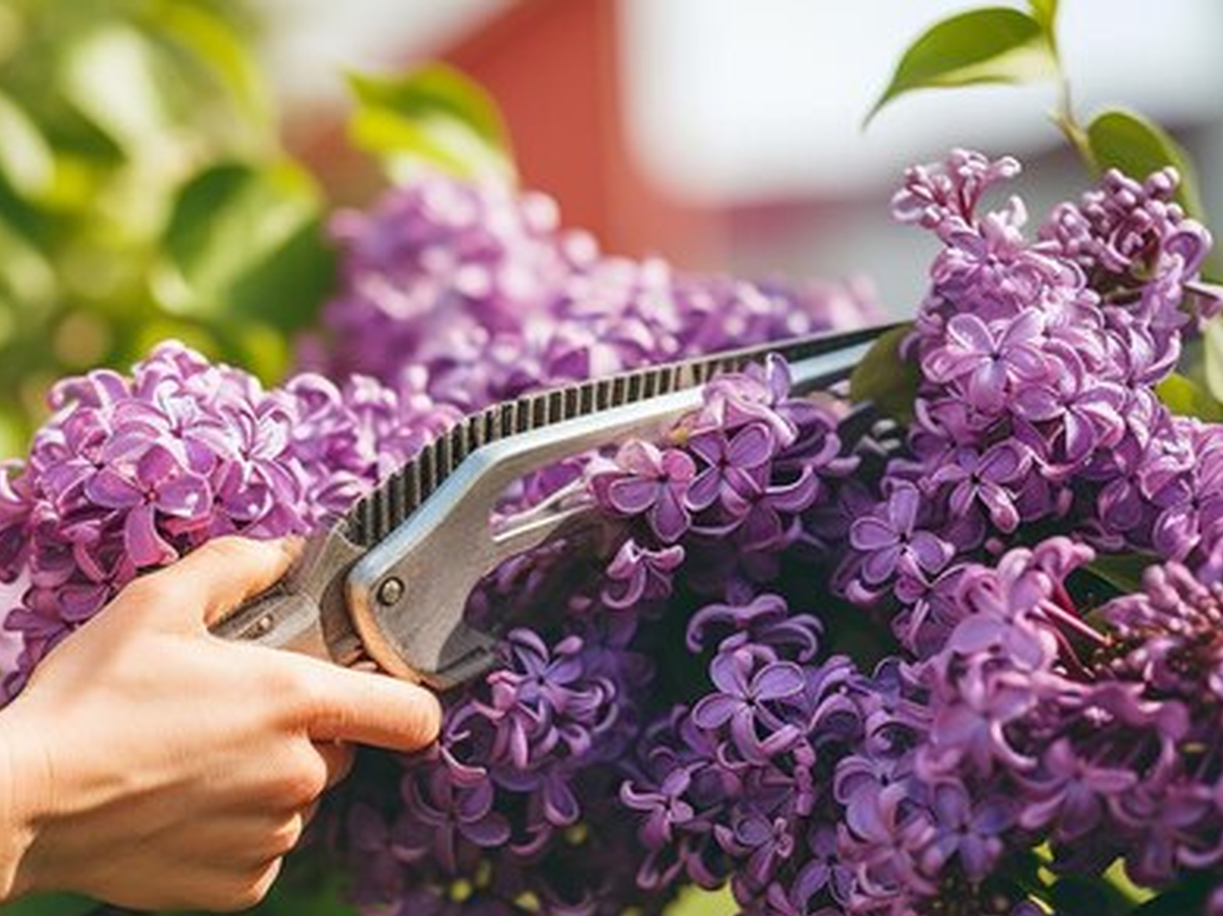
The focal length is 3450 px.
The camera sees the serrated blade at pixel (550, 409) at a depth of 0.835 metres.
By my estimate, the metal tool at pixel (459, 522) is 0.821 metres from the camera.
From the viewpoint of this photo, the surface at (1130, 230) is 0.836 metres away.
The z-distance from the camera to the surface at (663, 729) is 0.850 metres.
The surface at (368, 823) is at a depth of 0.883 metres.
